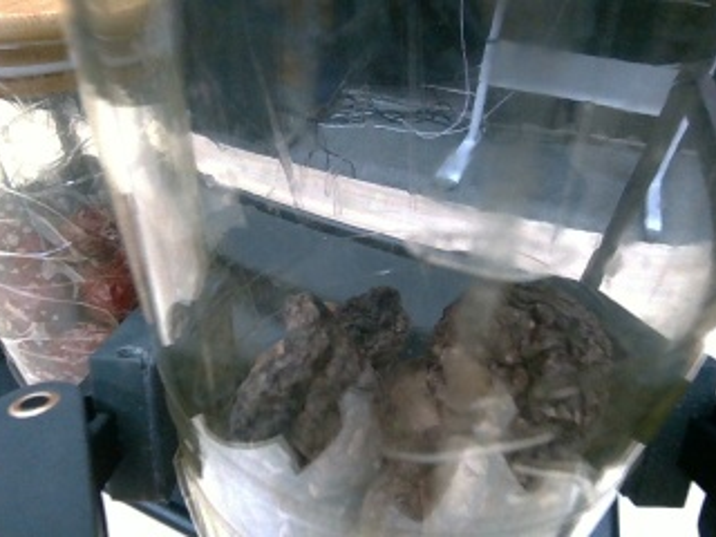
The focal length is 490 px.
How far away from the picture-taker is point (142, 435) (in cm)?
6.9

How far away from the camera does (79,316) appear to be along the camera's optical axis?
146 mm

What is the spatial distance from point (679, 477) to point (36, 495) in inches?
3.37

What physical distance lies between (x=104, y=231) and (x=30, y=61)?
4.8 centimetres

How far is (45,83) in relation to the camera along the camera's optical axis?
0.349ft

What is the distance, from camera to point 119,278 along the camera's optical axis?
15.0 cm

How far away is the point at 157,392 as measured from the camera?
0.228 ft

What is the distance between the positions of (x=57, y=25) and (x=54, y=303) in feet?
0.252

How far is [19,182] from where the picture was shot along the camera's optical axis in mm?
119

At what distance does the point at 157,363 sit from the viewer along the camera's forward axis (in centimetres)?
6.9

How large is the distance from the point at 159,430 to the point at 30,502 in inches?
0.92

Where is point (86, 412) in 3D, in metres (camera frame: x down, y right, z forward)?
(0.019, -0.036, 0.062)

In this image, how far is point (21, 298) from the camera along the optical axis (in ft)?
0.448

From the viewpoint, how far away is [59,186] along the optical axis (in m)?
0.124

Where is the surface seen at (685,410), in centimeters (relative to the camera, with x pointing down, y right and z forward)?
(2.1, 4.8, 7.3)

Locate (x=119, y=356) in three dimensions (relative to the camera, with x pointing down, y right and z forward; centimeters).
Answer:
(1.3, -3.4, 6.8)

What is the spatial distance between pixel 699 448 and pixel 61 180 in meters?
0.145
